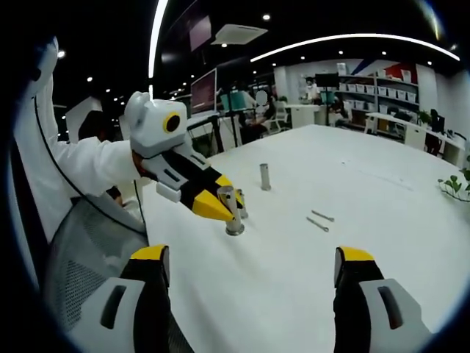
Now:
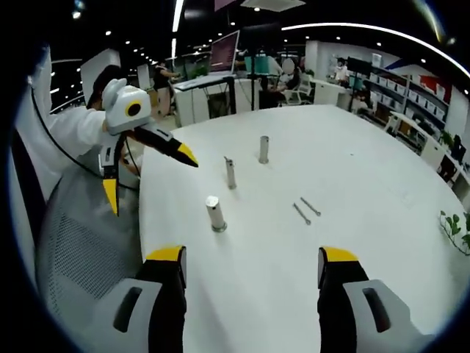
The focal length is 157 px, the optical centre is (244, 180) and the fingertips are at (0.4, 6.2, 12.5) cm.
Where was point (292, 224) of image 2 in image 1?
[310, 235]
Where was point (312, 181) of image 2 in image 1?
[316, 194]
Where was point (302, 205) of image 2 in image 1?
[315, 217]
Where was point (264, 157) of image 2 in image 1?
[266, 184]
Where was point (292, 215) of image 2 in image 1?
[308, 227]
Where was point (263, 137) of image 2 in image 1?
[262, 165]
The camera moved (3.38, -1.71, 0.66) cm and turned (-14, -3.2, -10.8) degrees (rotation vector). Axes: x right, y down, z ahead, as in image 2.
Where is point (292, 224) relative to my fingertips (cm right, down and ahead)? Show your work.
In image 1: (310, 235)
Lens distortion: too large to triangulate
Estimated depth ≈ 24.3 cm
Right of the camera ≈ 7.9 cm
Down from the camera ≈ 7.2 cm
Offset = (right, down, depth) - fingertips = (7.9, 7.2, 24.3) - (0.4, 6.2, 12.5) = (7.5, 1.0, 11.8) cm
If I closed now, would that point be between the fingertips? no
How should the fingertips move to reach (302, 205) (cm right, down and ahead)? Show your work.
In image 1: (315, 217)
Lens distortion: too large to triangulate
Estimated depth ≈ 27.1 cm
Right of the camera ≈ 10.8 cm
Down from the camera ≈ 4.6 cm
Offset = (right, down, depth) - fingertips = (10.8, 4.6, 27.1) - (0.4, 6.2, 12.5) = (10.4, -1.6, 14.6) cm
If I closed now, would that point be between the fingertips? no
